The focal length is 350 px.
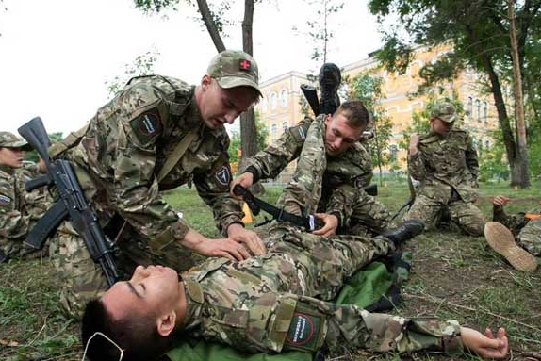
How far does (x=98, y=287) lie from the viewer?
8.37ft

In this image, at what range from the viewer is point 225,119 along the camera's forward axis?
103 inches

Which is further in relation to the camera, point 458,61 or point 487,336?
point 458,61

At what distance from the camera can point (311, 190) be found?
11.2ft

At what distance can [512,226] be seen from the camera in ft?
14.8

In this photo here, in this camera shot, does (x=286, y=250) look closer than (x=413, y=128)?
Yes

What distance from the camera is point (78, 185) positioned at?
9.01ft

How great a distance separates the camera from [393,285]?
2846 millimetres

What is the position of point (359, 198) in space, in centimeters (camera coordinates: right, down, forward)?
(109, 22, 434)

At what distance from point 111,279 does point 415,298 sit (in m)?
2.27

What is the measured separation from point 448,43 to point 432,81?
146 centimetres

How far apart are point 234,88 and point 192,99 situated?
445 millimetres

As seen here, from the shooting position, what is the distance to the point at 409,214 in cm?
540

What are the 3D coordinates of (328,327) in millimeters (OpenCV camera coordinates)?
(326, 831, 2017)

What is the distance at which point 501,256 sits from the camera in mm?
3672

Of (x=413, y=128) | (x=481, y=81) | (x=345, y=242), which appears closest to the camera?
(x=345, y=242)

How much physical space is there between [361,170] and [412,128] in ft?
71.8

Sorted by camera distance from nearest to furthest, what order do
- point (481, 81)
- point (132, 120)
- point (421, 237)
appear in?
point (132, 120), point (421, 237), point (481, 81)

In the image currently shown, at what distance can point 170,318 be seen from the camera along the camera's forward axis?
187 cm

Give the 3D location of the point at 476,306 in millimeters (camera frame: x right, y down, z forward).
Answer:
(1497, 918, 2603)

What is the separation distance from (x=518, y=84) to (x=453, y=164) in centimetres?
825

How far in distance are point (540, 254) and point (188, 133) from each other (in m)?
3.65

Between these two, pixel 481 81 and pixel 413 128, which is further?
pixel 413 128
